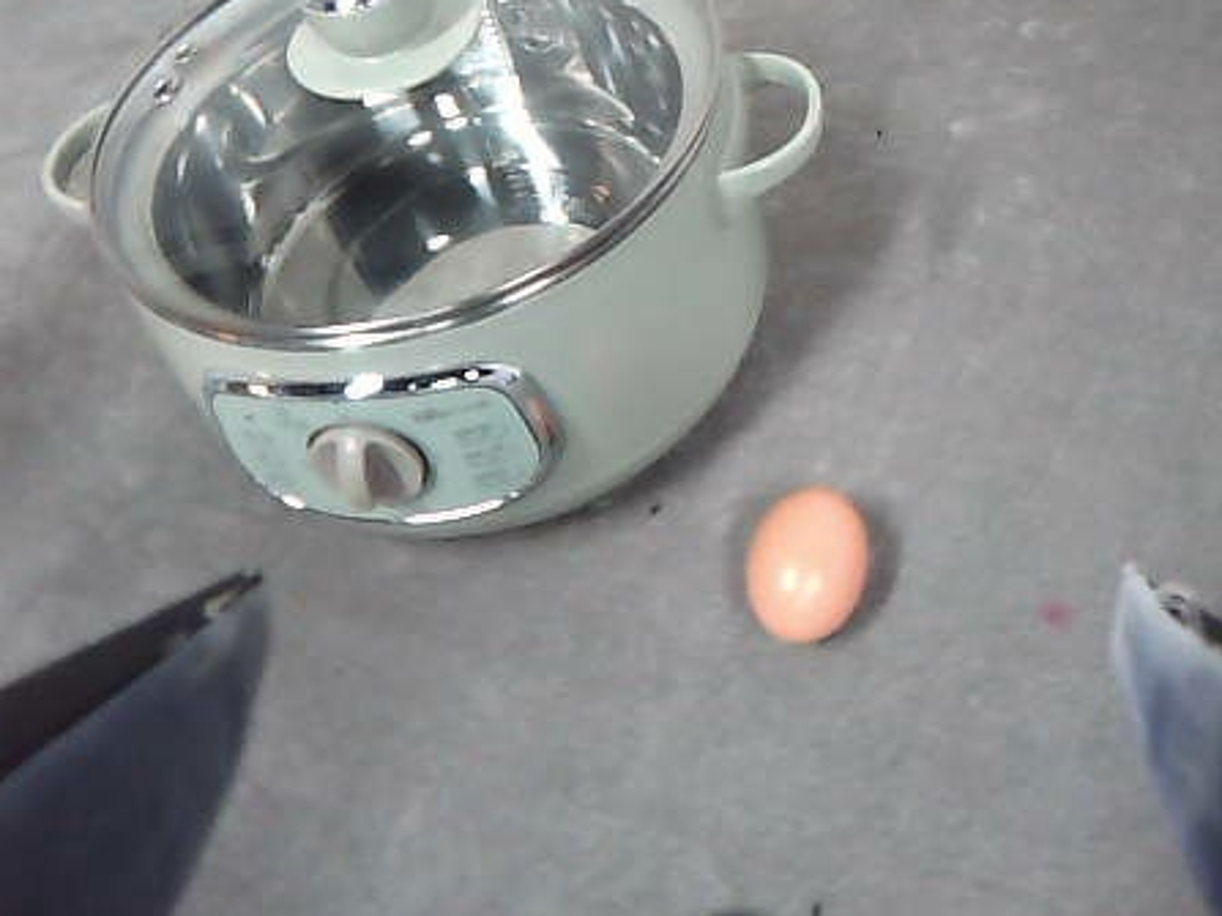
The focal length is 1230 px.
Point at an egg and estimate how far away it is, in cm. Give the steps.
Pixel: (805, 570)
Edges: (807, 488), (807, 641)
Apparent span = 641 − 488 = 153 px
Physical span ≈ 5.4 cm
Distance = focal length × physical span / apparent span = 1230 × 5.4 / 153 = 43.4 cm
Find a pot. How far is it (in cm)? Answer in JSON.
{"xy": [422, 206], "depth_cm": 55.1}
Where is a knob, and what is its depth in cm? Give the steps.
Pixel: (367, 466)
Edges: (313, 467), (425, 467)
Apparent span = 425 − 313 = 112 px
Physical span ≈ 3.8 cm
Distance = focal length × physical span / apparent span = 1230 × 3.8 / 112 = 41.7 cm
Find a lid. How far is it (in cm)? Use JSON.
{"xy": [436, 110], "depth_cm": 52.9}
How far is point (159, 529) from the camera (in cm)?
52.0
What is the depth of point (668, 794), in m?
0.42
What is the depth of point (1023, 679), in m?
0.43
